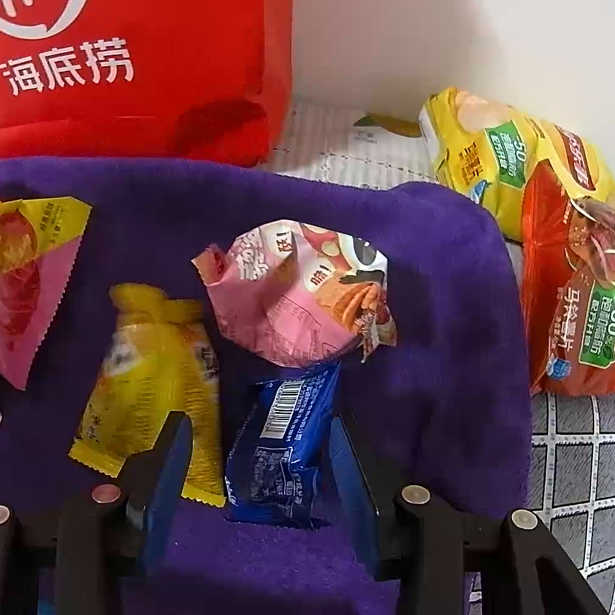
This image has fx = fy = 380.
From the camera's view, which side of the pink packet @ [299, 294] should you push, right or left, to slide it away from the yellow packet @ [159, 366]?
Options: right | left
Answer:
left
To push the yellow packet @ [159, 366] away from the pink packet @ [299, 294], which side of the yellow packet @ [159, 366] does my hand go on, right or left, from the camera's view?
Options: right | left
Answer:
right
